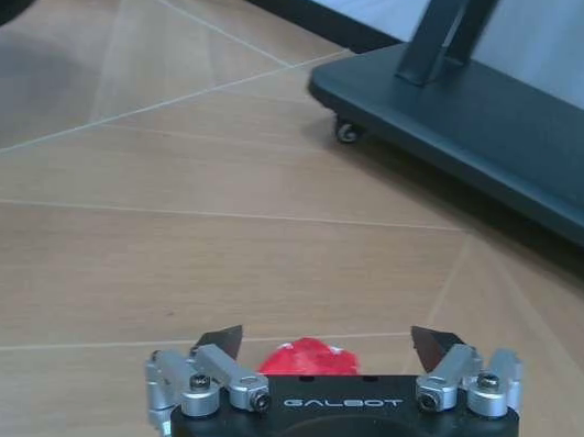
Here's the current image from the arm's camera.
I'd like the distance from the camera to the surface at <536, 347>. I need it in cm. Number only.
37.6
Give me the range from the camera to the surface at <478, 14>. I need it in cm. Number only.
67.9
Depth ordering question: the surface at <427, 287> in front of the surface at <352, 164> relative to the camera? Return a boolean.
True
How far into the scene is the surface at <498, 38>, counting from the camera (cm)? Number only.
78.0
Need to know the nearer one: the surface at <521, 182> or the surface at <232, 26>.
surface at <521, 182>
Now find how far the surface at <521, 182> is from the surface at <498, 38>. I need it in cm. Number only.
46.9
